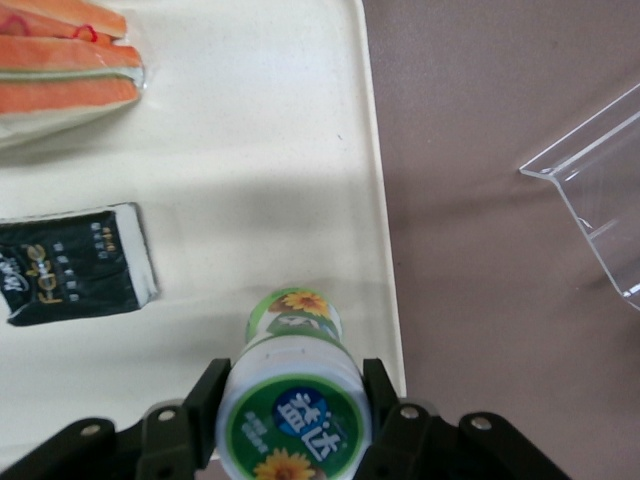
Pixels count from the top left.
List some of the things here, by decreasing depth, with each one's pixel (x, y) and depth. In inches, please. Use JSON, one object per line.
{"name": "clear plastic container", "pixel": [595, 167], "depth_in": 8.0}
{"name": "white tray", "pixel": [249, 156], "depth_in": 8.0}
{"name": "black snack packet", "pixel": [52, 270], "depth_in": 7.4}
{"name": "wrapped sandwich", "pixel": [64, 63], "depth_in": 6.1}

